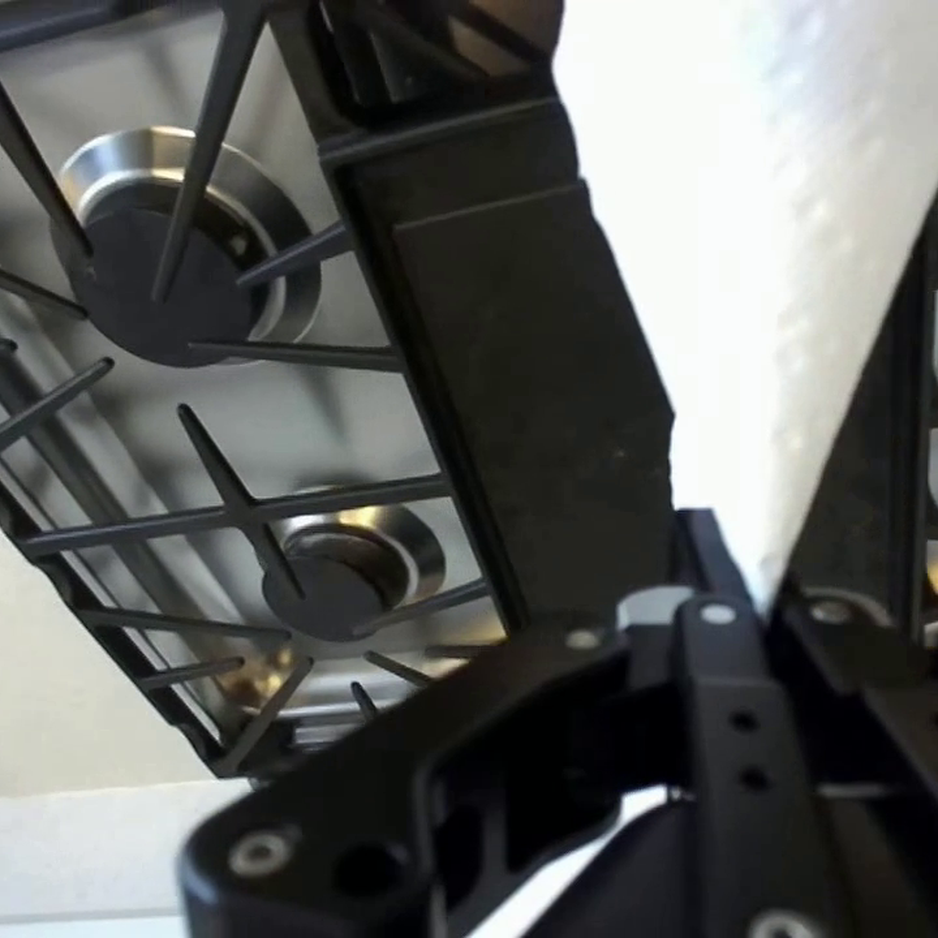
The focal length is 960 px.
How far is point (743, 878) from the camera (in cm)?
7.3
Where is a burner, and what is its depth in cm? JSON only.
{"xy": [123, 173], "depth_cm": 44.9}
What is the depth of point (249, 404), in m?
0.56
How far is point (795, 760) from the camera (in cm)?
9.1
